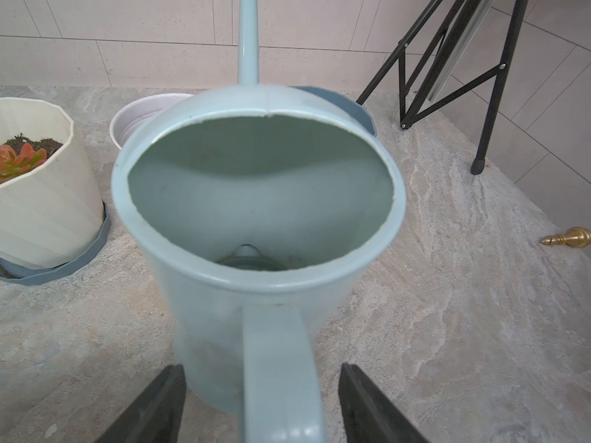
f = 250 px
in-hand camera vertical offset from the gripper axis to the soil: 0.048 m up
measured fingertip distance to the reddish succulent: 0.285 m
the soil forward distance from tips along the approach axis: 0.219 m
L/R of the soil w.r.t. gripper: Left
